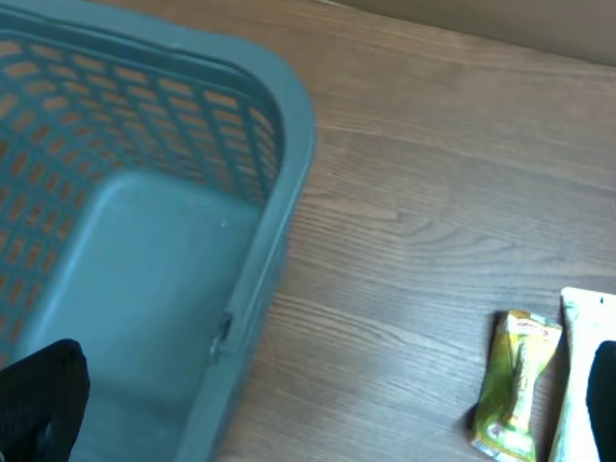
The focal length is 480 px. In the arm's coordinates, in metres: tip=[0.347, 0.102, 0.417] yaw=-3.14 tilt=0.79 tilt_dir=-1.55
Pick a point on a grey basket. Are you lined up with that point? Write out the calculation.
Grey basket: pixel (86, 135)
Going straight down, the gripper lands at: (333, 362)
Offset right in the image ≈ -0.241 m
Offset up in the image ≈ 0.204 m
Image right, in the arm's axes = (cos(yaw), sin(yaw)) = (cos(-3.14), sin(-3.14)) = (-1.000, -0.002)
Image up, in the arm's axes = (-sin(yaw), cos(yaw)) = (0.002, -1.000)
Move = offset right × image right + offset up × image up = -0.241 × (-1.000, -0.002) + 0.204 × (0.002, -1.000) = (0.241, -0.204) m
New position = tip + move = (0.347, 0.102) + (0.241, -0.204) = (0.588, -0.102) m
Length of the move = √(0.241² + (-0.204)²) = 0.316 m
Lined up (within 0.02 m)? 0.316 ≥ 0.02, so no
